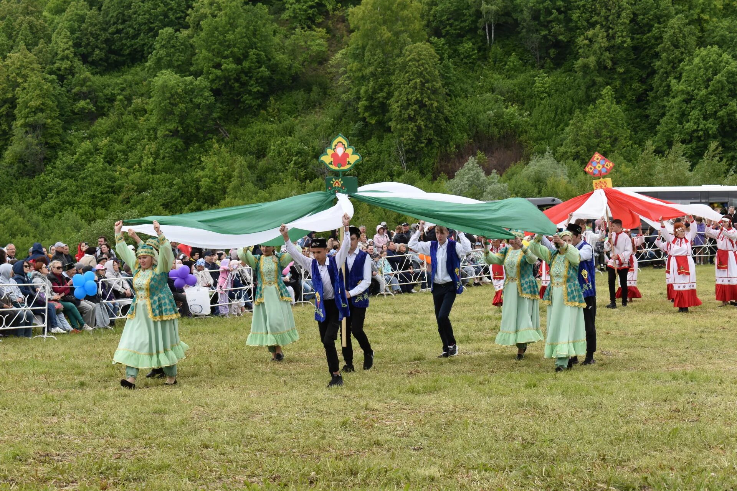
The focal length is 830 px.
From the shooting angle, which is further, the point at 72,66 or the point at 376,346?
the point at 72,66

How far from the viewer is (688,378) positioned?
31.9 feet

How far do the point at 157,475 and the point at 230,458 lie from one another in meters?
0.65

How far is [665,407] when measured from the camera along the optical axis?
8250 mm

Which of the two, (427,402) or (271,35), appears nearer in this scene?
(427,402)

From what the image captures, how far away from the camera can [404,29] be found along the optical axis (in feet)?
160

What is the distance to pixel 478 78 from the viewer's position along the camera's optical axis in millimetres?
52812

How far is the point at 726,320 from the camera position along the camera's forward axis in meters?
14.8

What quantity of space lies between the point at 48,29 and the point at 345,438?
185 ft

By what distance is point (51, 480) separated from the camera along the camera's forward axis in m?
6.35

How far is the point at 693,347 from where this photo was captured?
479 inches

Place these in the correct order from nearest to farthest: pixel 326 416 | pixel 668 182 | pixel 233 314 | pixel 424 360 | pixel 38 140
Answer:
pixel 326 416
pixel 424 360
pixel 233 314
pixel 668 182
pixel 38 140

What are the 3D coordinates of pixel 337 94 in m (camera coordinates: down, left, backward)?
(-9.47, 1.96, -51.84)

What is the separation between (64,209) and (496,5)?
98.5ft

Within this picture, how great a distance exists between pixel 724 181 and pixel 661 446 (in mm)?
32211

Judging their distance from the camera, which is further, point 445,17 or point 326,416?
point 445,17

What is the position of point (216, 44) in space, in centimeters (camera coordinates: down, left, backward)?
(-1242, 939, -5112)

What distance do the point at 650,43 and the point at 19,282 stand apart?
1745 inches

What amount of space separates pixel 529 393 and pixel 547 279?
253 inches

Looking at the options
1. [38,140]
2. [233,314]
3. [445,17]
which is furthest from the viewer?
[445,17]

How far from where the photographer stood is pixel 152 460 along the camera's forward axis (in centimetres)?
675

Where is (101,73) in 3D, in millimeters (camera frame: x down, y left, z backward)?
(-11818, 18326, -56906)

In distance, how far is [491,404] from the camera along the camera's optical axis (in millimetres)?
8531
